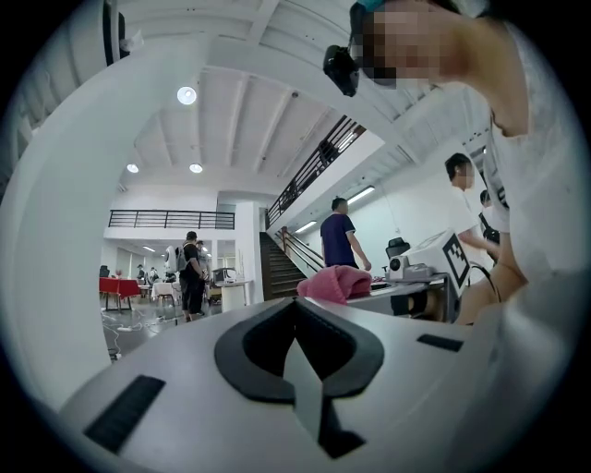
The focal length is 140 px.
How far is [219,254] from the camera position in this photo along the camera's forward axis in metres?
5.449

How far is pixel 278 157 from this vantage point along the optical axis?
6.437 meters

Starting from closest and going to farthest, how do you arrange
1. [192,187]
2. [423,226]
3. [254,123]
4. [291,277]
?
[423,226], [291,277], [254,123], [192,187]

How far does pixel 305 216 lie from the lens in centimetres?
450.1

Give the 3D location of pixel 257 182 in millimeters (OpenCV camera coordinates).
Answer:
(-2085, -2826, 7157)

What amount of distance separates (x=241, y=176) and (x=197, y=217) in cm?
307.2

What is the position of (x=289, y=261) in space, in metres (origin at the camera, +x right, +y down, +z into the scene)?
(-0.180, 0.822, 4.076)

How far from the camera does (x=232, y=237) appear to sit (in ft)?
19.190

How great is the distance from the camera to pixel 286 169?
7058 mm

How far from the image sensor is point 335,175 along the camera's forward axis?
2.615m

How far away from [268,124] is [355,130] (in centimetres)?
390.7

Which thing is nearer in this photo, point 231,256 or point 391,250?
point 391,250

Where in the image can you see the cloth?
(333, 283)

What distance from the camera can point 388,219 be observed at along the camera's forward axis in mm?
2838

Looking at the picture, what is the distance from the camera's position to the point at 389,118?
140.5 cm

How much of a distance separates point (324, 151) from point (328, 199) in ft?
4.073

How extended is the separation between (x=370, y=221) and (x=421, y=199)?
4.289ft

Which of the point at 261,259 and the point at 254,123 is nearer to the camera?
the point at 261,259
